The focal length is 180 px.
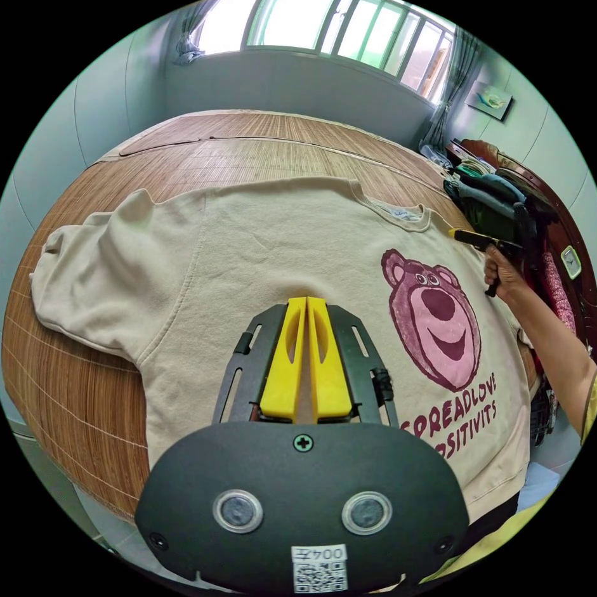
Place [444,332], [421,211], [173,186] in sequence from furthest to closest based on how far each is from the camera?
[421,211] → [173,186] → [444,332]

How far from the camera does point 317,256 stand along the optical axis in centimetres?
22.5

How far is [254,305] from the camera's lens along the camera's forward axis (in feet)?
0.591

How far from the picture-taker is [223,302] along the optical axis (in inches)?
6.87

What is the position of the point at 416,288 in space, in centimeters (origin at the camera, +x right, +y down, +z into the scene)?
(18.0, -1.6, 23.9)

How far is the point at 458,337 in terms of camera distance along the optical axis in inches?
8.33

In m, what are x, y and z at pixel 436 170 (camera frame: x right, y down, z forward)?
(1.029, -0.974, 0.900)

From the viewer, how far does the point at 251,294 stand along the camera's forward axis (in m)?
0.185

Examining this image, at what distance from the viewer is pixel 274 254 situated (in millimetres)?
215

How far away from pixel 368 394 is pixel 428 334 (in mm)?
203

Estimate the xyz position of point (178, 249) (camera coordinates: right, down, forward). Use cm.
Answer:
(-15.2, -6.3, 19.4)

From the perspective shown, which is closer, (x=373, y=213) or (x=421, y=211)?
(x=373, y=213)

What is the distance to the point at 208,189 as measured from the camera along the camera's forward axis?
0.245 meters

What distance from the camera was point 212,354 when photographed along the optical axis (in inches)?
5.87

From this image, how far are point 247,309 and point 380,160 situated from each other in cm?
75.6

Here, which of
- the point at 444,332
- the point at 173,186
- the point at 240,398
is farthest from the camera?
the point at 173,186

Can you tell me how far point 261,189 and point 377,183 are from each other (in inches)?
13.29

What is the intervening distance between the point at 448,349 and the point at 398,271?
0.140 meters

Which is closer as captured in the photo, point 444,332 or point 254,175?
point 444,332

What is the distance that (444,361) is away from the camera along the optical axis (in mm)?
187

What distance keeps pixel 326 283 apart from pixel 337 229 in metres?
0.105

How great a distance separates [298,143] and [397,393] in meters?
0.669

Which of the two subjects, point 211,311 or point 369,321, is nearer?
point 211,311
